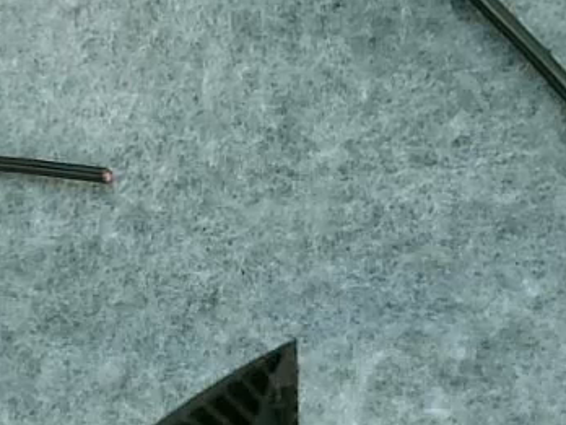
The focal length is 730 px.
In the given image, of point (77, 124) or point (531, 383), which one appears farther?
point (77, 124)

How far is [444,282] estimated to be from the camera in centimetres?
15.8

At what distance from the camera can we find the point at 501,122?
15.9 cm

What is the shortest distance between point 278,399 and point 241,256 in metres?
0.055

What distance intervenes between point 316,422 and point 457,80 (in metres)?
0.082

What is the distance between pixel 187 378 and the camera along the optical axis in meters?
0.171

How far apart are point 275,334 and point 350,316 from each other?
0.70 inches

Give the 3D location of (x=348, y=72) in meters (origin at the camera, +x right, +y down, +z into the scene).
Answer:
(0.015, -0.031, 0.167)

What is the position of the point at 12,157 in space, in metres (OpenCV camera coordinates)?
(-0.064, -0.013, 0.182)

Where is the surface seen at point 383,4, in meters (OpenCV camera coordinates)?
(0.022, -0.046, 0.166)

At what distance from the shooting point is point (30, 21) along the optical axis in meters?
0.186

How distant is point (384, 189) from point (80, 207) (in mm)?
73

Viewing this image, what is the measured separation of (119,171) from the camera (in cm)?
17.8

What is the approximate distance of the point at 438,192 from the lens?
0.160m

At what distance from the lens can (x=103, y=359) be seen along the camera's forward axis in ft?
0.577

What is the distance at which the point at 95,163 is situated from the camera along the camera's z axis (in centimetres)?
18.0

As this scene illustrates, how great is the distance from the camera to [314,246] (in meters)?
0.166

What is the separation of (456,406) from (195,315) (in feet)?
0.205

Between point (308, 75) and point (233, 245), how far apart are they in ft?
0.138

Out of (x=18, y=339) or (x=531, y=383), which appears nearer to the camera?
(x=531, y=383)
